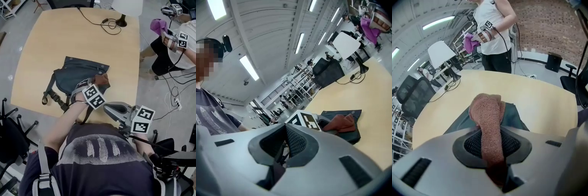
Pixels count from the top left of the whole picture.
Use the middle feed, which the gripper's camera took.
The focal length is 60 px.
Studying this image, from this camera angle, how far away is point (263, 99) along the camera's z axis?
12.349 feet

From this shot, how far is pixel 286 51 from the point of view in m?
2.633

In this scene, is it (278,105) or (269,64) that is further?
(278,105)

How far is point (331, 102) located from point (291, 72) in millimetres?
4141

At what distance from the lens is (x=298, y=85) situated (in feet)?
12.180

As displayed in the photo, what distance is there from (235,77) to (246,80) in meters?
0.528

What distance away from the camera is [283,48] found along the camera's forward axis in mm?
2224

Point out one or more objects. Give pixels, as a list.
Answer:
- backpack (352, 131)

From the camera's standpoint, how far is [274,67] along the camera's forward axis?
2.984 meters

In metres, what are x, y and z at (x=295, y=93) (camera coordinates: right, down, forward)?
(0.092, -0.318, 3.840)

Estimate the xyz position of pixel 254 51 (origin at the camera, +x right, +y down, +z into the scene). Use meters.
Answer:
(-1.258, -1.534, 1.316)

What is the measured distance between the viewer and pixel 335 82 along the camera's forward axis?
0.757 meters

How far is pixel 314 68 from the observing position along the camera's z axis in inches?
38.57

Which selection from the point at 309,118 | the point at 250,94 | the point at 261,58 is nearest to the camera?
the point at 309,118

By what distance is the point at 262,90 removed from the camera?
334.6 centimetres

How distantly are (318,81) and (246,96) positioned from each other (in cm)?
365.1

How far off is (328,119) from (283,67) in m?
4.221

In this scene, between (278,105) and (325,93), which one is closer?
(325,93)
